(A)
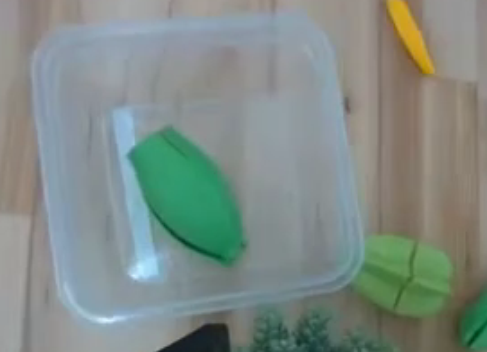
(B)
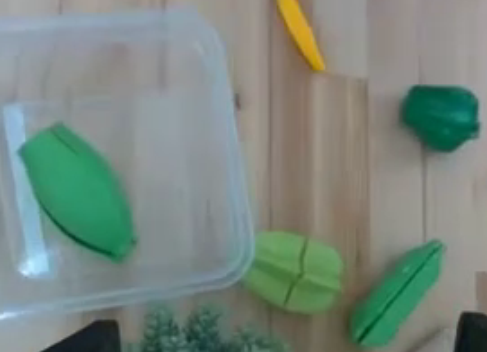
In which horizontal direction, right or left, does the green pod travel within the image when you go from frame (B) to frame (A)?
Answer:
right
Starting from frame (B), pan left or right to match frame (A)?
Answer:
left
